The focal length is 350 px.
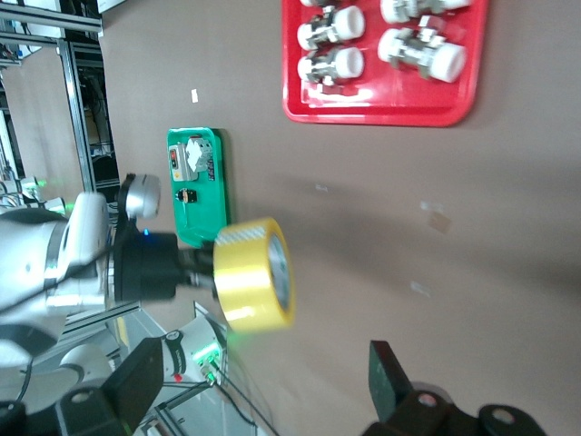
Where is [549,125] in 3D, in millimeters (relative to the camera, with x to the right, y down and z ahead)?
(283, -103, 383)

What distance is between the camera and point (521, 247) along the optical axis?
428mm

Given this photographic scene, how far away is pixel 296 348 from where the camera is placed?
2.627 feet

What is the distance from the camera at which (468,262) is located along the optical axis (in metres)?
0.479

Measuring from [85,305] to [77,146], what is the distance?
1.813 m

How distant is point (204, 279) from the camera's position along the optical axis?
423 millimetres

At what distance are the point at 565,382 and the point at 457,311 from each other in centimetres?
13.9

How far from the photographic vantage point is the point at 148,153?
3.908ft

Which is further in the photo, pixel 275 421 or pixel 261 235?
pixel 275 421

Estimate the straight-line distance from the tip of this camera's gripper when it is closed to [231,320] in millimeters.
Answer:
239

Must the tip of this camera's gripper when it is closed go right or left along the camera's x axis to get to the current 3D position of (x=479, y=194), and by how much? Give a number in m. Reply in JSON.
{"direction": "right", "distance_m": 0.252}

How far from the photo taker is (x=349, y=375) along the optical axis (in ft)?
2.267

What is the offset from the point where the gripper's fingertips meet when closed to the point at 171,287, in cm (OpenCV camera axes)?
(-13.7, 2.3, 26.2)

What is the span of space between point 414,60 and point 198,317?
37.74 inches

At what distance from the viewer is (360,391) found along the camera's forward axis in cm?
67.9

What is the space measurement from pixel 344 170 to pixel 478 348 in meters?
0.336

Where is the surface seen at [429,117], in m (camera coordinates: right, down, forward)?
(0.178, -0.132, 0.453)

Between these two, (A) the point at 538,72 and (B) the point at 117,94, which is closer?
(A) the point at 538,72

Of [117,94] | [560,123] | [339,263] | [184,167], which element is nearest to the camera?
[560,123]

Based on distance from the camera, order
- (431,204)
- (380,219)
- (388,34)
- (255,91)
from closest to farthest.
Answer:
(388,34), (431,204), (380,219), (255,91)

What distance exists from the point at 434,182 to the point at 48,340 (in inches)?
20.93

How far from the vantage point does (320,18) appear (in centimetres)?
51.9

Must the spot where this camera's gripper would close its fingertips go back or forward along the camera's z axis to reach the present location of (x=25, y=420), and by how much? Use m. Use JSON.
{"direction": "back", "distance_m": 0.062}

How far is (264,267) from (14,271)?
269 mm

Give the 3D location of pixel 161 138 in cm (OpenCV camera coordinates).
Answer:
(-41.3, -25.4, 109.8)

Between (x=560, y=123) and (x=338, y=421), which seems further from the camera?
(x=338, y=421)

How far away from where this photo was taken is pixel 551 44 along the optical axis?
1.209 ft
